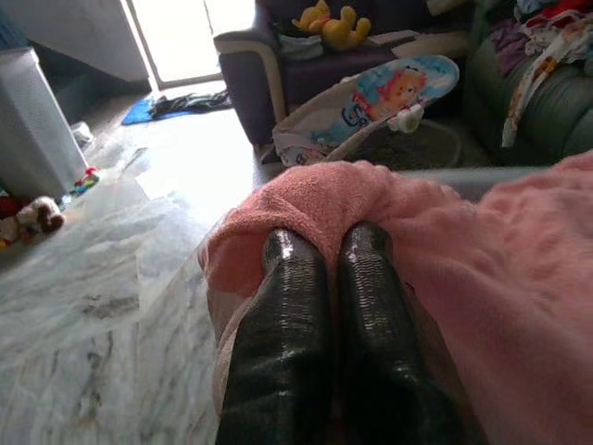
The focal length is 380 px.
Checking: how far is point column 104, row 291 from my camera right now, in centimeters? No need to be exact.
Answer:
117 centimeters
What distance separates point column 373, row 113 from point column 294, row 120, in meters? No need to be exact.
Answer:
0.29 meters
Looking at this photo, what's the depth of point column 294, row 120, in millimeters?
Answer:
1400 millimeters
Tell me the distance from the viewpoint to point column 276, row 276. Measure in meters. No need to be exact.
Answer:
0.07 meters
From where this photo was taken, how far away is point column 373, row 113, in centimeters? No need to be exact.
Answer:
137 centimeters
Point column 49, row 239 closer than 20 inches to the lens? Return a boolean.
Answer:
false
